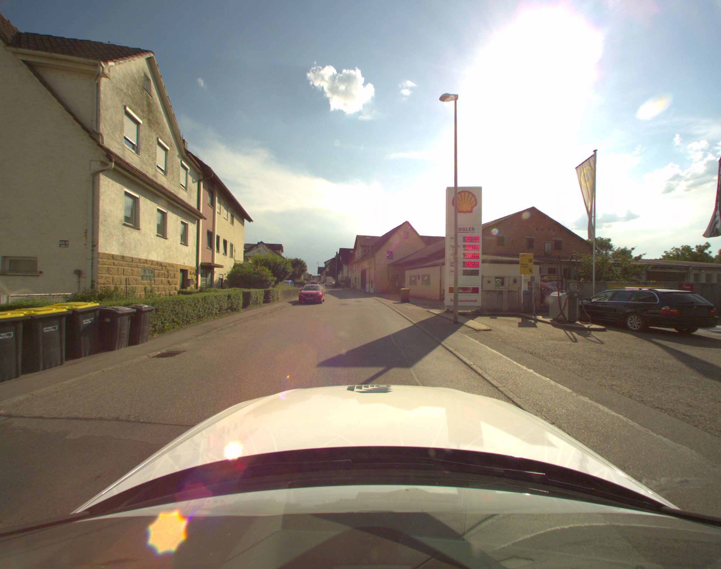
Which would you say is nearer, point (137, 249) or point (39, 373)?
point (39, 373)

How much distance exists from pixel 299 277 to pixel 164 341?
4675 centimetres

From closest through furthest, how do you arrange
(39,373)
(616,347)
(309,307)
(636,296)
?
(39,373), (616,347), (636,296), (309,307)

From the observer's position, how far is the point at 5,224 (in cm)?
750

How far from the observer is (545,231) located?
3153 centimetres

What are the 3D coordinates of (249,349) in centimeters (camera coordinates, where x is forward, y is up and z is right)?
(630, -153, -272)

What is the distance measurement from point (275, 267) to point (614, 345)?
1994 cm

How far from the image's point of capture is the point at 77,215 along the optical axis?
25.8 feet

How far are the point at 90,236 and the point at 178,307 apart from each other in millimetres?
3039

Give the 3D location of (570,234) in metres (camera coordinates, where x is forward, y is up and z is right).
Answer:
(32.30, 5.77, 24.49)

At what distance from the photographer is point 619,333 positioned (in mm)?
8121

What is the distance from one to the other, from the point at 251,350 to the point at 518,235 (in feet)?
106

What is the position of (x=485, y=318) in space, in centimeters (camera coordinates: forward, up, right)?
(1125, -148, 500)

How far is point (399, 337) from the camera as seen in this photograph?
7.43m

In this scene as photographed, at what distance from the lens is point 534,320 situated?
1092 cm

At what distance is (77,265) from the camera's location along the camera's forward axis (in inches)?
309

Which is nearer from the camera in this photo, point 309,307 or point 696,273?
point 309,307

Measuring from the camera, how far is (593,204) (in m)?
13.3

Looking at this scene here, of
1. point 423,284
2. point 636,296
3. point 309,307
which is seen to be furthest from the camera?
point 423,284

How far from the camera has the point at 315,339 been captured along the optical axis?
24.2 feet

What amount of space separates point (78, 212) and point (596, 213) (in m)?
20.4

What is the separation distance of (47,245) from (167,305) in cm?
360

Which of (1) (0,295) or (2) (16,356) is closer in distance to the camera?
(2) (16,356)
